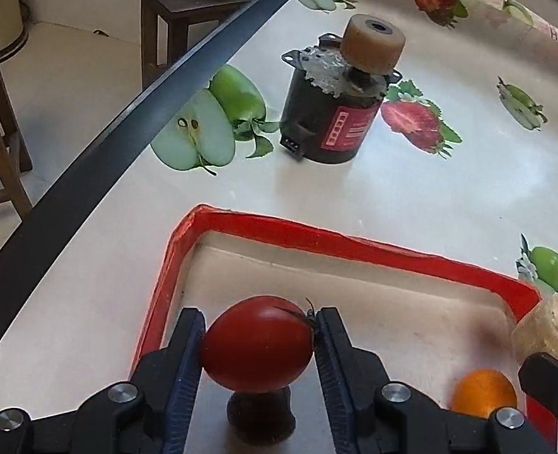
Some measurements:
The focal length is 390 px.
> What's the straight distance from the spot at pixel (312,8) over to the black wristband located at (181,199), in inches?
I can't spot any black wristband.
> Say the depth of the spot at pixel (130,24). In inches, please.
56 inches
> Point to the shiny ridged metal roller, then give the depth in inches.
I don't see a shiny ridged metal roller.
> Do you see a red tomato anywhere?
Yes
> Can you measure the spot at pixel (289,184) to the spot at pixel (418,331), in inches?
4 inches
